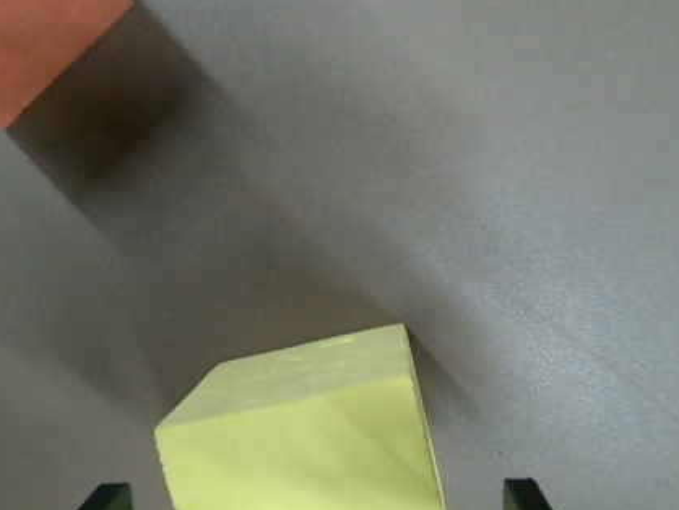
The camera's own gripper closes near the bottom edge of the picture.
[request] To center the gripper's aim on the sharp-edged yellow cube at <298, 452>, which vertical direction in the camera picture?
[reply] Up
